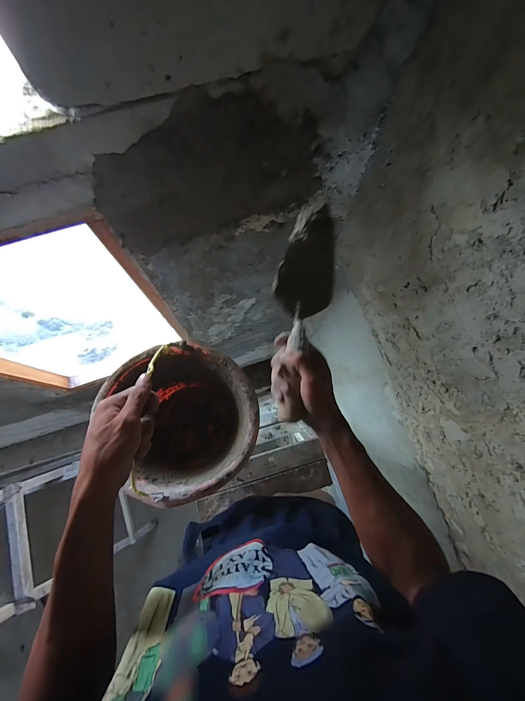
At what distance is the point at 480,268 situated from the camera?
21.55 inches

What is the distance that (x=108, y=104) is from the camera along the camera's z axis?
480 millimetres

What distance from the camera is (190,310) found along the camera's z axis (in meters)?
1.250

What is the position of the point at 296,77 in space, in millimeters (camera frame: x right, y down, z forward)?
(61, -489, 544)

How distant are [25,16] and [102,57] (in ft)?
0.283

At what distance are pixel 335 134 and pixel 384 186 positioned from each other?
0.170m

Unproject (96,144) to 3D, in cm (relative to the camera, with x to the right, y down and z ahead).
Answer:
(-29.4, -36.5, 53.8)

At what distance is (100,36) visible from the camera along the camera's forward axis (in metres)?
0.408

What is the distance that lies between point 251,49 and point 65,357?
5.246 ft

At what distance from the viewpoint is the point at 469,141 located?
492 millimetres

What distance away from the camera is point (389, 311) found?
2.926 feet

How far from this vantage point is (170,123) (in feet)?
1.807

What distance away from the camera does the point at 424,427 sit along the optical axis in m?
0.875

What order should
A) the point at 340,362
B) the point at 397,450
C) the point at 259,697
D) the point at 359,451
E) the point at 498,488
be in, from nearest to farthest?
the point at 259,697, the point at 359,451, the point at 498,488, the point at 397,450, the point at 340,362

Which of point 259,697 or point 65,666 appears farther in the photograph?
point 65,666

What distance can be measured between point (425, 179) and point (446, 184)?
6.0cm

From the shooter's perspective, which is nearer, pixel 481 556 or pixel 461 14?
pixel 461 14

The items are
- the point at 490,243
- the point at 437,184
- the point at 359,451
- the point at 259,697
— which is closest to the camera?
the point at 259,697

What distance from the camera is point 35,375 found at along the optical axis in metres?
1.422

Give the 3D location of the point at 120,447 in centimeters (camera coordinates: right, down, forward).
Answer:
(-15.1, 10.4, 32.4)

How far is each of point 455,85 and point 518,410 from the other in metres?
0.556

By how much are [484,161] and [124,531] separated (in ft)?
7.878
